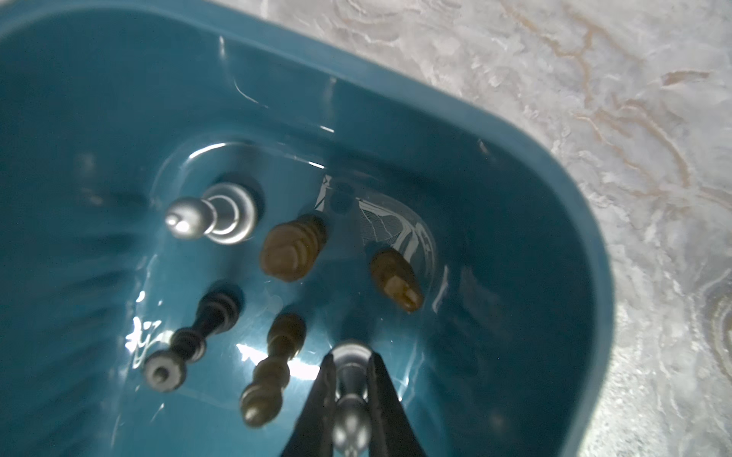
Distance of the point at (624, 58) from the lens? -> The depth is 12.8 cm.
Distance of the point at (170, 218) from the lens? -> The depth is 7.7 cm.
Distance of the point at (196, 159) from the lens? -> The depth is 11.3 cm.
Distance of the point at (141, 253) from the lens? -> The depth is 11.4 cm.
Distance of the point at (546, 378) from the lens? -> The depth is 7.3 cm.
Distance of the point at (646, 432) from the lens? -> The depth is 14.2 cm.
